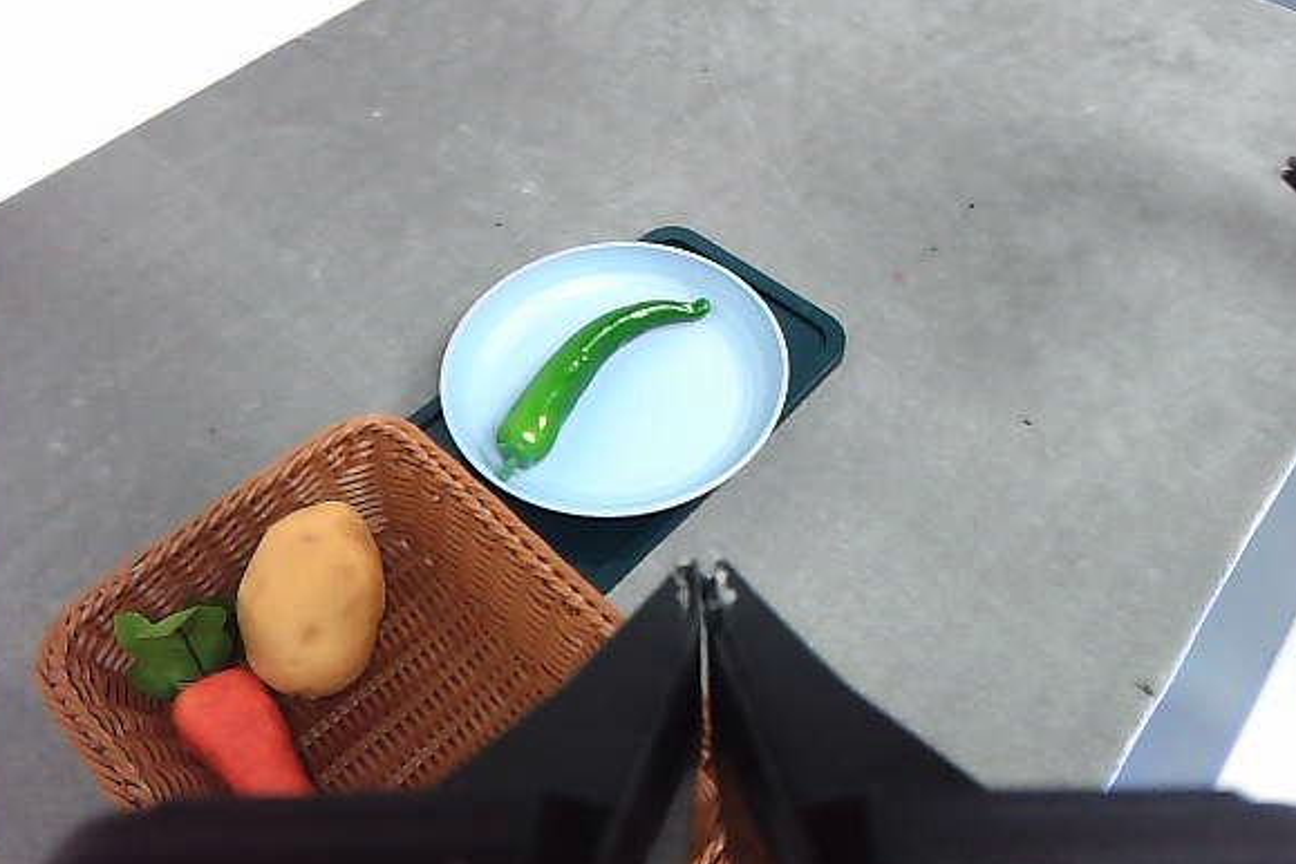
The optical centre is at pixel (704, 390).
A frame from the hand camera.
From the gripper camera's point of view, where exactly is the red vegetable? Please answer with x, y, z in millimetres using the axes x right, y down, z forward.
[-207, 141, 444]
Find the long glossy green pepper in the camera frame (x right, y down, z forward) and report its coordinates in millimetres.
[-97, 21, 572]
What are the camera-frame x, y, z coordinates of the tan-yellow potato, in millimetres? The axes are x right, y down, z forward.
[-175, 89, 456]
